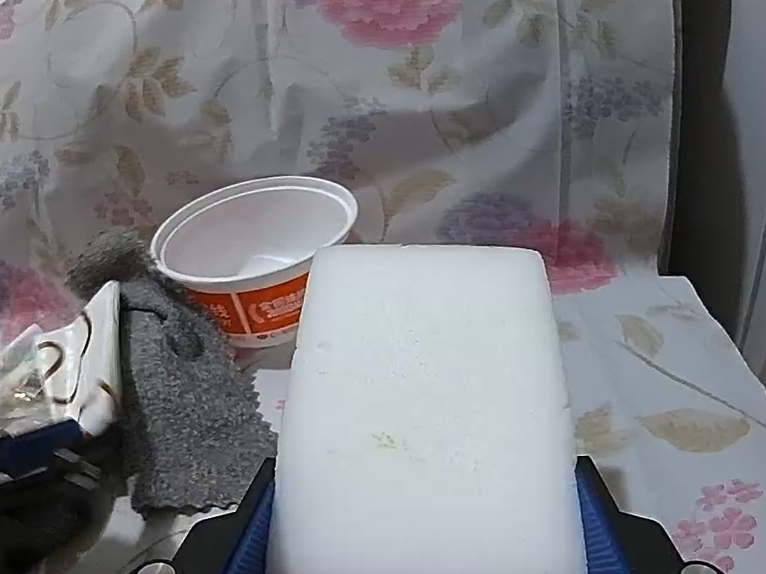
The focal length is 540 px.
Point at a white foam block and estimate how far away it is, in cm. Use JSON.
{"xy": [426, 443], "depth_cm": 11.2}
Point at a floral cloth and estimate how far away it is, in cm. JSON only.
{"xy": [446, 36], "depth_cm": 34.1}
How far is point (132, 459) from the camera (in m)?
0.23
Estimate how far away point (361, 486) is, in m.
0.11
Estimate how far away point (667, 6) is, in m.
0.30
